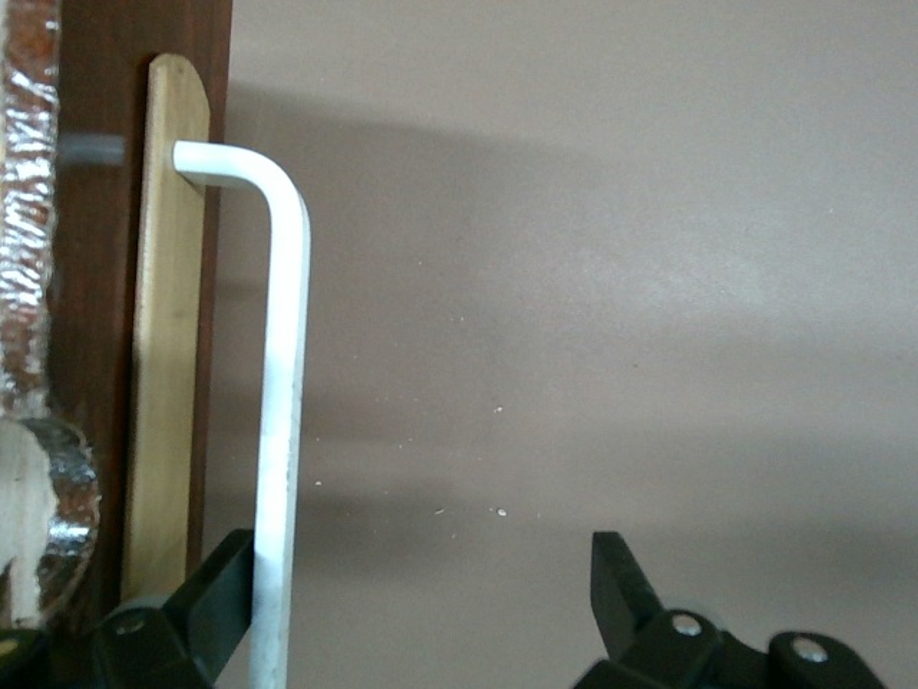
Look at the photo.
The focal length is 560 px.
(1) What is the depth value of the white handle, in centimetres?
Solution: 13.3 centimeters
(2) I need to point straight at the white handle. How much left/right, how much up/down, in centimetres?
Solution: 5.1 centimeters left, 10.9 centimeters up
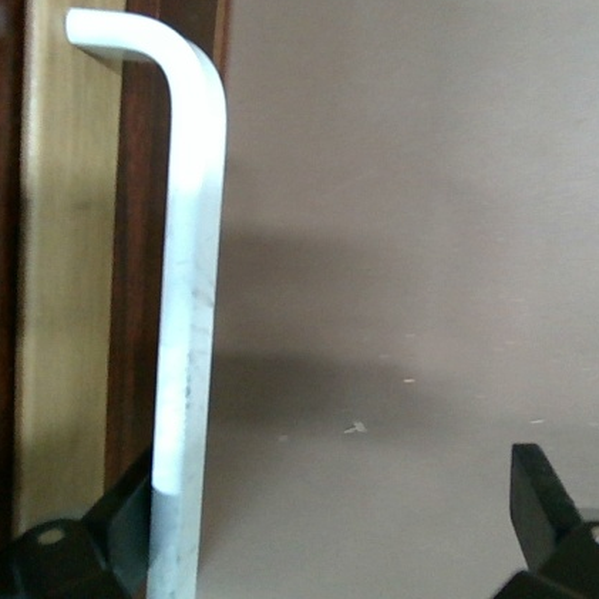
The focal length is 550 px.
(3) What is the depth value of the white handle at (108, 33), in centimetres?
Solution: 12.1 centimeters
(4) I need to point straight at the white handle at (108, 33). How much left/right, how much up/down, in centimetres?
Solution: 5.0 centimeters left, 11.7 centimeters up
